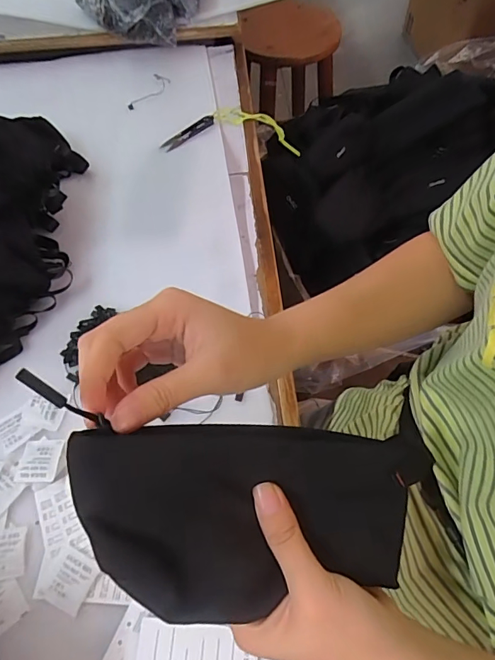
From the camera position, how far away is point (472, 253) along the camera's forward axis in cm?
33.0

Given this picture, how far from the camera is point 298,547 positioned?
0.757 ft

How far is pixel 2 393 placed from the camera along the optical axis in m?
0.458

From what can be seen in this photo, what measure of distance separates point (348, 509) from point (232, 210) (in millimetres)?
433

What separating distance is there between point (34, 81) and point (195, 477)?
32.16 inches

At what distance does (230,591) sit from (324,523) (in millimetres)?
60

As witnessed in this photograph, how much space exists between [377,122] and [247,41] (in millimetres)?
451

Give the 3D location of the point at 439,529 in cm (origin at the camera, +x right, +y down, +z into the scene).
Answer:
(13.2, 13.8, 31.1)

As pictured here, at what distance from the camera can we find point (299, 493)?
245 mm

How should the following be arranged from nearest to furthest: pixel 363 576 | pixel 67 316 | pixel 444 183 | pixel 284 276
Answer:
pixel 363 576 < pixel 67 316 < pixel 284 276 < pixel 444 183

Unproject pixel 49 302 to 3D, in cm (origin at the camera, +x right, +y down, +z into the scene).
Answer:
(-22.4, -3.1, 51.1)

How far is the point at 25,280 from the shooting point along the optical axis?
1.614 feet

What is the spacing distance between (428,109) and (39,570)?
88.6 cm

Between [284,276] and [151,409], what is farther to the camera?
[284,276]

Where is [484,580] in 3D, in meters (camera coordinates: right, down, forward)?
(0.139, 0.147, 0.265)

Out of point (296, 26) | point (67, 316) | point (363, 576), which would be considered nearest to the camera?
point (363, 576)

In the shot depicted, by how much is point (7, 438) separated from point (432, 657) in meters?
0.389

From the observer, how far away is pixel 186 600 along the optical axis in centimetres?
21.7

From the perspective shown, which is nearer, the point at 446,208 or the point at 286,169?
the point at 446,208

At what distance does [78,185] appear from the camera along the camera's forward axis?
61.6 cm

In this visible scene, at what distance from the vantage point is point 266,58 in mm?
1099

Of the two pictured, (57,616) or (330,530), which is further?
(57,616)

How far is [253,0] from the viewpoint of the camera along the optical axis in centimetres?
195.1
